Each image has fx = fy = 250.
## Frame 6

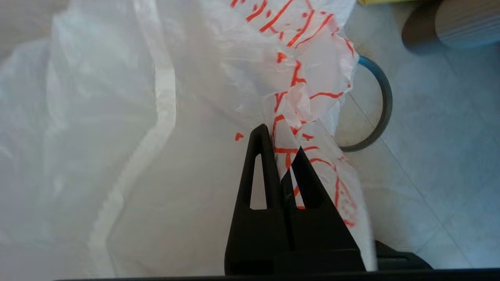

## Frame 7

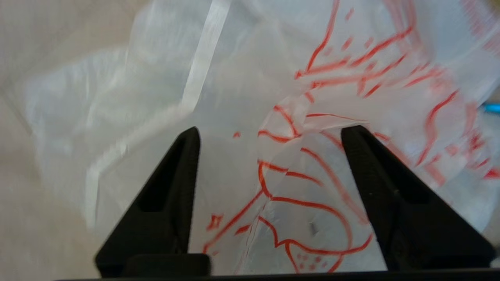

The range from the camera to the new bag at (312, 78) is 0.436 metres.
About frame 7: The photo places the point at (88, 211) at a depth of 0.477 metres.
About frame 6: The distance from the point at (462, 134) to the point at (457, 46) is 0.306 metres.
